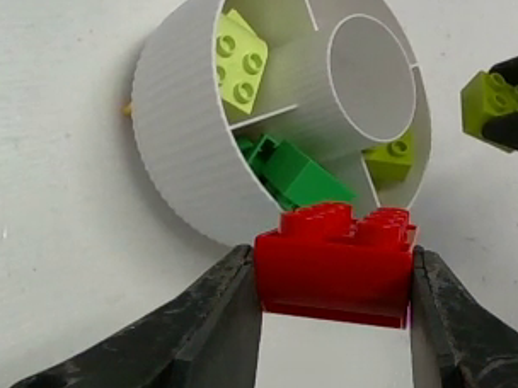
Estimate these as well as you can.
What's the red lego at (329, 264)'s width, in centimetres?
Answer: roughly 3.1 centimetres
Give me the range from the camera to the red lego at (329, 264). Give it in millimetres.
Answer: roughly 132 millimetres
